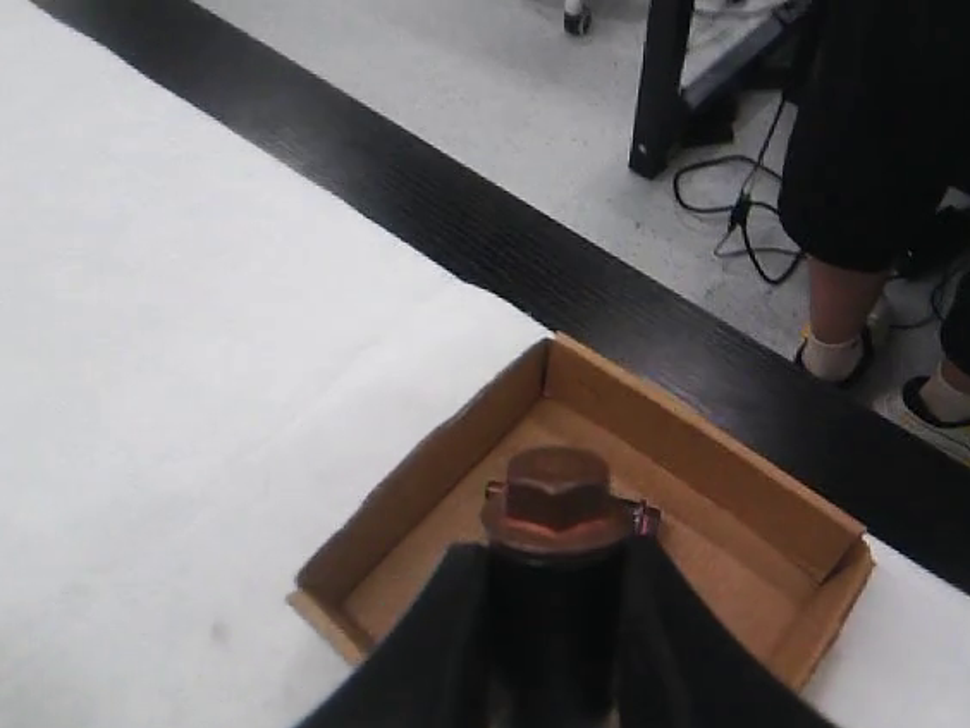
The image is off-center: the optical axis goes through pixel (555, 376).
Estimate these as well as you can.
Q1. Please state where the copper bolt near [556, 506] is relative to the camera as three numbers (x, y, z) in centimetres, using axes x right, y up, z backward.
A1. (0.1, -1.6, -10.5)

